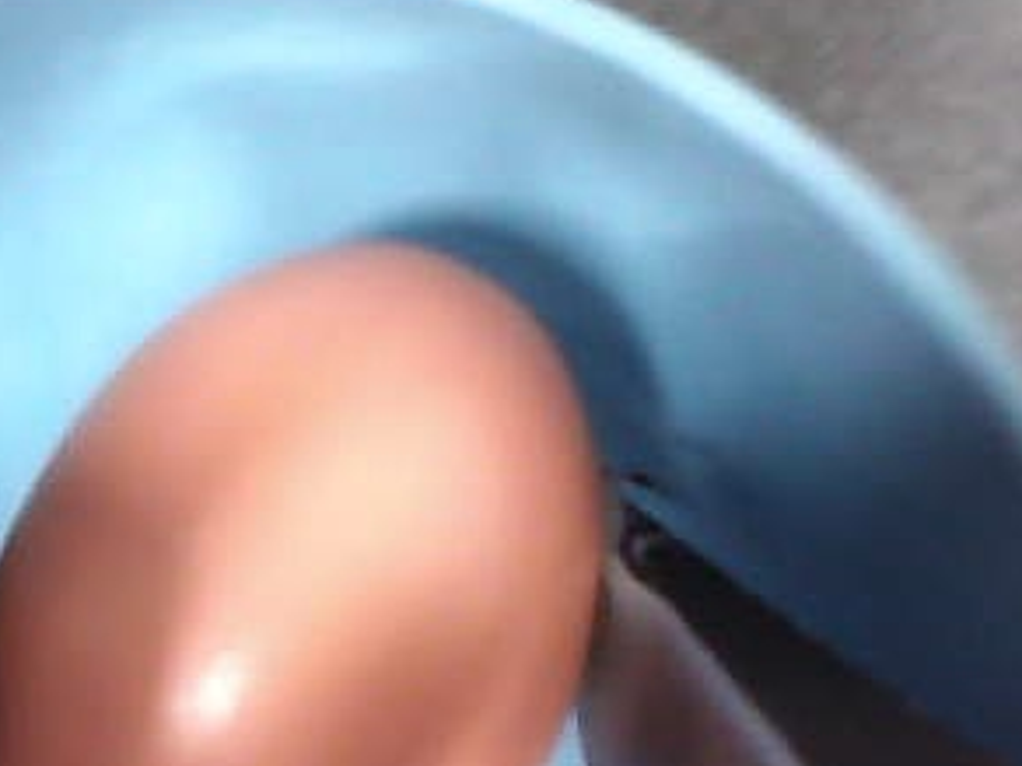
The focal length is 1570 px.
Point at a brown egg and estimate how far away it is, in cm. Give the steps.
Position in the image: (299, 578)
Edges: (30, 508), (540, 763)
Size in the image = √((540 - 30)² + (763 - 508)²) = 570 px
Physical size ≈ 4.0 cm
Distance = focal length × physical size / size in the image = 1570 × 4.0 / 570 = 11.0 cm
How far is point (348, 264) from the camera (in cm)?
12.2
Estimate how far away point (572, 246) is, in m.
0.128
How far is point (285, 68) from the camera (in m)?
0.116
